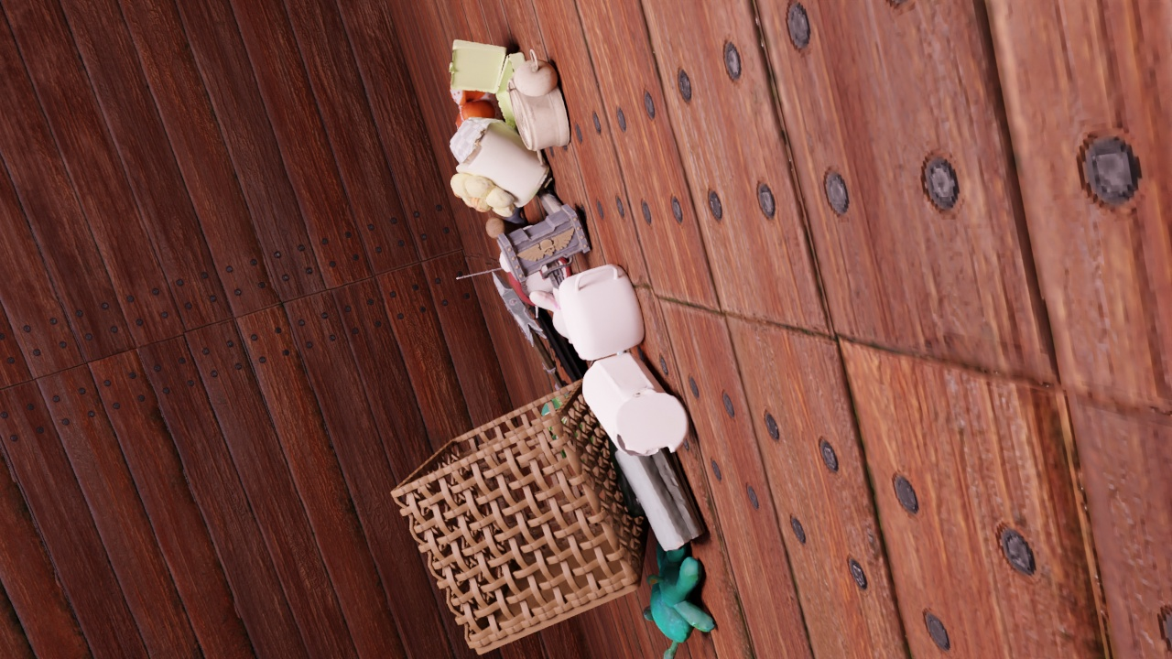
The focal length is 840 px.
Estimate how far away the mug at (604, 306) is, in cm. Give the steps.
Endpoints: (585, 270), (612, 355)
Actual size ≈ 9.5 cm
Apparent size = √((612 − 585)² + (355 − 270)²) = 89 px
Depth = focal length × actual size / apparent size = 840 × 9.5 / 89 = 89.7 cm
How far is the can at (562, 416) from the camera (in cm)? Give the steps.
Endpoints: (568, 393), (610, 460)
Actual size ≈ 13.0 cm
Apparent size = √((610 − 568)² + (460 − 393)²) = 79 px
Depth = focal length × actual size / apparent size = 840 × 13.0 / 79 = 138.2 cm
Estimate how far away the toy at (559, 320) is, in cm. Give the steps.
Endpoints: (530, 291), (586, 357)
Actual size ≈ 11.9 cm
Apparent size = √((586 − 530)² + (357 − 291)²) = 87 px
Depth = focal length × actual size / apparent size = 840 × 11.9 / 87 = 114.9 cm
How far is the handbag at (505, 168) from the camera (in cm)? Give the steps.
Endpoints: (455, 132), (542, 185)
Actual size ≈ 13.8 cm
Apparent size = √((542 − 455)² + (185 − 132)²) = 102 px
Depth = focal length × actual size / apparent size = 840 × 13.8 / 102 = 113.6 cm
